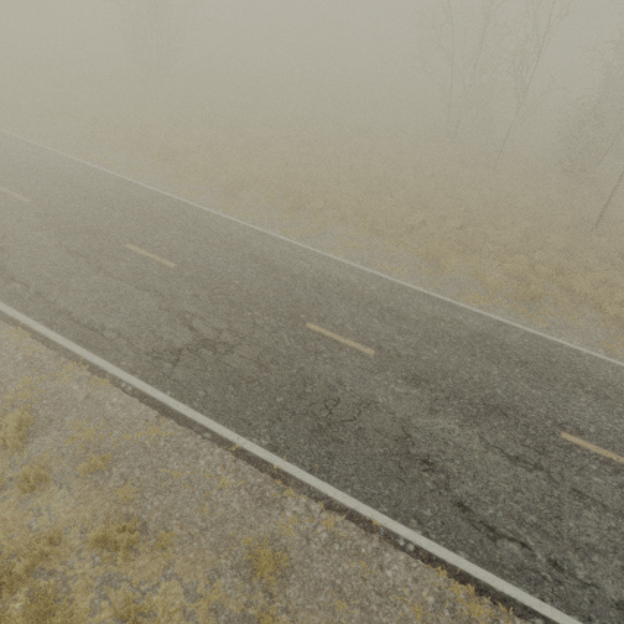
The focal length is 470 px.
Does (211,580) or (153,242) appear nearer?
(211,580)

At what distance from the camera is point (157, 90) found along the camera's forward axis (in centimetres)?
2786

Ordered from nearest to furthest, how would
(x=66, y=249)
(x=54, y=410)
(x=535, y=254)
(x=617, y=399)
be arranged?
(x=54, y=410) < (x=617, y=399) < (x=66, y=249) < (x=535, y=254)

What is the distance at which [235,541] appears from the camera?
7457mm

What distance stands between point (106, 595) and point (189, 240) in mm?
9464

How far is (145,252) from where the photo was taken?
12922 millimetres

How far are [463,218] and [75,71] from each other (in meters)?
25.0

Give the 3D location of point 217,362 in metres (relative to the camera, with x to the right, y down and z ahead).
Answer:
(-2.06, 1.06, 10.08)

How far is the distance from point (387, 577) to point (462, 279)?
32.0 feet

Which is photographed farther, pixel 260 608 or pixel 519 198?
pixel 519 198

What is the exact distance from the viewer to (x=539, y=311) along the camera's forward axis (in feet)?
45.8

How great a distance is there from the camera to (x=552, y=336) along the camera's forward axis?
13.1 metres

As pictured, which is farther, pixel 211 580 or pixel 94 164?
pixel 94 164

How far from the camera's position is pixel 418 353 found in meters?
11.3

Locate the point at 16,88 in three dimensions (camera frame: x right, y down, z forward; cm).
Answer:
(-1580, -1196, 2375)

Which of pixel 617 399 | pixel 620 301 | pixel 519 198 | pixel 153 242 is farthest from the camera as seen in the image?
pixel 519 198

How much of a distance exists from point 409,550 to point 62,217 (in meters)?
12.8

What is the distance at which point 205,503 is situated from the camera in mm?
7797

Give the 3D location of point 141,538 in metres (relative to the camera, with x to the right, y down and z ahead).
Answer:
(-2.63, 3.44, 7.25)

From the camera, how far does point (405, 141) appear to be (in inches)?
1003

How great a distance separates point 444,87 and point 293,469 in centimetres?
2630

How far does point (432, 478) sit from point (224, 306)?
6.05 m
